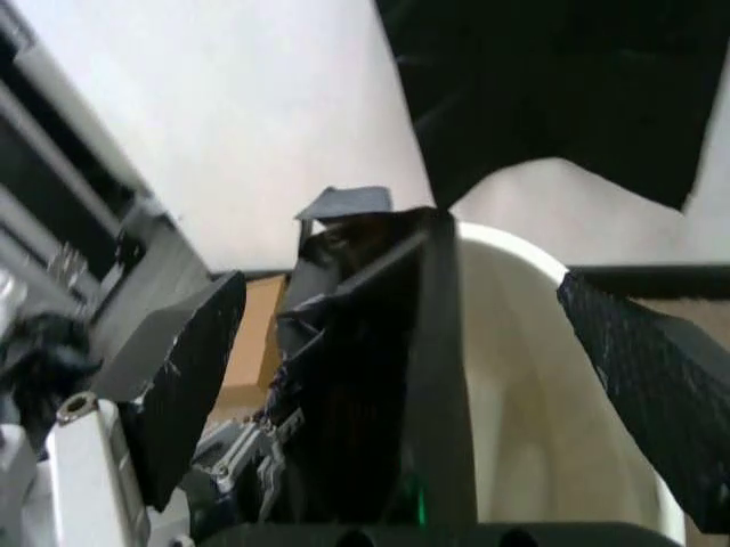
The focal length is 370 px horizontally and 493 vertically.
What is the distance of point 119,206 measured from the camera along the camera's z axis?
1.342 meters

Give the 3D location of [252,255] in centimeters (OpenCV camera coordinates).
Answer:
(-24.1, -3.2, 83.7)

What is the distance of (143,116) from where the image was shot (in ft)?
2.199

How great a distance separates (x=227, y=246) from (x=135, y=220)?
2.363 ft

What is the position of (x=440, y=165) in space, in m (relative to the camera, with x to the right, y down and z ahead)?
(0.100, -0.101, 0.456)

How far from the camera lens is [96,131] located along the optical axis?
102.3 centimetres

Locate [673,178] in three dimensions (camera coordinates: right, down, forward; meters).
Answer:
(0.303, -0.070, 0.353)

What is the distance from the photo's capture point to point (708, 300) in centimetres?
50.1

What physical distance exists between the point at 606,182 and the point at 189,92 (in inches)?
24.36

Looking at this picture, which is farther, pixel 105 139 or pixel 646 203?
pixel 105 139

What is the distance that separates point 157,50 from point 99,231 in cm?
75.5

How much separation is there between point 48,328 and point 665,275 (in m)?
1.241

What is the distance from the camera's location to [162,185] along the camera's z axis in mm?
782

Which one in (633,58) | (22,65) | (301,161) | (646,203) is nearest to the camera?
(633,58)

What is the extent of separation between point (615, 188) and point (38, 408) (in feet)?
3.639

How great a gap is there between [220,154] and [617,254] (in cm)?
65.0

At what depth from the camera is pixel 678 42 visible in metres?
0.292

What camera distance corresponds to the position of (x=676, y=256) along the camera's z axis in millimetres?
495

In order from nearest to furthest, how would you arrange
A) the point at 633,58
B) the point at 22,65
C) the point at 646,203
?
the point at 633,58
the point at 646,203
the point at 22,65

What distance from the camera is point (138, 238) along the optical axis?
122.3cm

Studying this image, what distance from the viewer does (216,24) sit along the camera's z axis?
1.667ft

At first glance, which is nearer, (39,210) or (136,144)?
(136,144)

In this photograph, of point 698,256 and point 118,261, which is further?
point 118,261
